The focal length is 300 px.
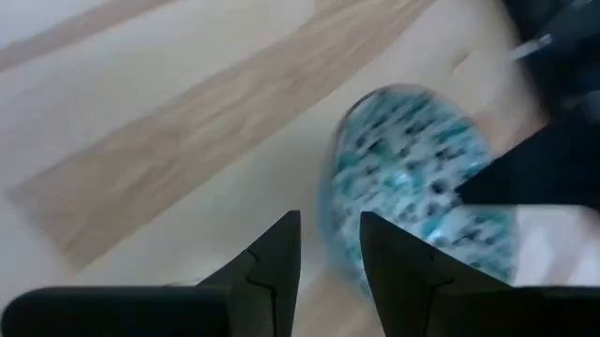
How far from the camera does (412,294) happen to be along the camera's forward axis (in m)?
0.066

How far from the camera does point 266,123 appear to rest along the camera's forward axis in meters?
0.183

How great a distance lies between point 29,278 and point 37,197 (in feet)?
0.113

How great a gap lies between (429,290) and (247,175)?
0.427 feet

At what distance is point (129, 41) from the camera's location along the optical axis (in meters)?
0.154

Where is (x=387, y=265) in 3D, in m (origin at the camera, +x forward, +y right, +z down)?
(0.079, 0.023, 0.025)

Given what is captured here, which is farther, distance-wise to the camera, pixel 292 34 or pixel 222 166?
pixel 292 34

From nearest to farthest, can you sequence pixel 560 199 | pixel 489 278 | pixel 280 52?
pixel 489 278 → pixel 560 199 → pixel 280 52

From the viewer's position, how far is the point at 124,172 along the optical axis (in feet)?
0.487

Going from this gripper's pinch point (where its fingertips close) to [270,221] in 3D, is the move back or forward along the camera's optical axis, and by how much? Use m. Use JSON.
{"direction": "forward", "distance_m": 0.069}

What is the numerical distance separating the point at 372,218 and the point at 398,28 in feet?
0.642

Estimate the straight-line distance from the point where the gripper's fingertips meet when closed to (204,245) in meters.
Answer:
0.083

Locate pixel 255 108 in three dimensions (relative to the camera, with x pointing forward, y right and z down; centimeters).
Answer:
(18.1, -2.6, -3.8)

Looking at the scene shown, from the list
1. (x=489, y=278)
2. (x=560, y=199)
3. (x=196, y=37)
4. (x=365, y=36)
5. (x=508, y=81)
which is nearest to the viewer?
(x=489, y=278)

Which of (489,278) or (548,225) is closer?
(489,278)

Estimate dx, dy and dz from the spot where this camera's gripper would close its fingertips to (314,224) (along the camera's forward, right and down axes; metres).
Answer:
(0.081, -0.001, 0.015)

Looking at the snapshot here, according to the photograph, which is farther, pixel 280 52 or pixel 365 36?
pixel 365 36

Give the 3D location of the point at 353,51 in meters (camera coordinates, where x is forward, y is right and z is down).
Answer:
(0.216, 0.038, -0.086)

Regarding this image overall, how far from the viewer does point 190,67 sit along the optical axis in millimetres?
166

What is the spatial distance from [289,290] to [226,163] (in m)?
0.106

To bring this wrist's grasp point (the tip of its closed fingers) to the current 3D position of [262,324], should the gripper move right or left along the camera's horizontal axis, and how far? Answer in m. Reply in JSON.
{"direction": "left", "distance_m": 0.017}

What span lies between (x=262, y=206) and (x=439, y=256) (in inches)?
4.72

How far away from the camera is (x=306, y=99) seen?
19.6cm

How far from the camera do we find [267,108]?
0.603ft

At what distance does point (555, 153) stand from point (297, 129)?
13.2 cm

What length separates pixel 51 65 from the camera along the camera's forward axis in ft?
0.457

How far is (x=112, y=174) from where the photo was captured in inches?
5.76
